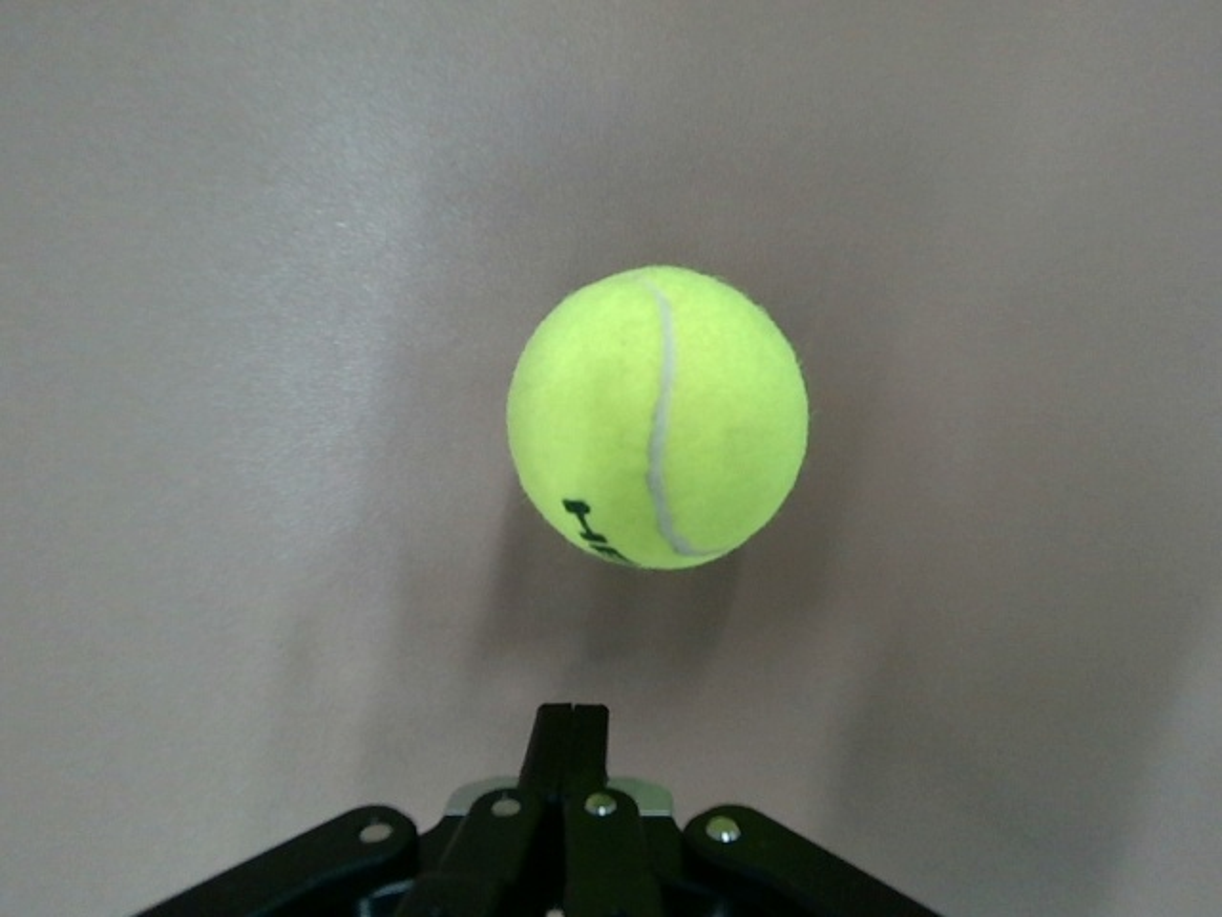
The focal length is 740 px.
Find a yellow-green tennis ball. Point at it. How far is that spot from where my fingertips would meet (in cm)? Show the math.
Where the fingertips would meet: at (570, 746), depth ≈ 16.4 cm
Yellow-green tennis ball: at (659, 411), depth ≈ 12.2 cm
Ahead = object depth − fingertip depth = 12.2 − 16.4 = -4.2 cm
Right of the fingertips ≈ 1.7 cm
Down from the fingertips ≈ -7.1 cm
Total distance = √(ahead² + right² + down²) = √((-4.2)² + 1.7² + (-7.1)²) = 8.4 cm
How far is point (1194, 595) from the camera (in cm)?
21.0
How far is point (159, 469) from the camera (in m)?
0.16
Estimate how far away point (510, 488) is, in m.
0.18
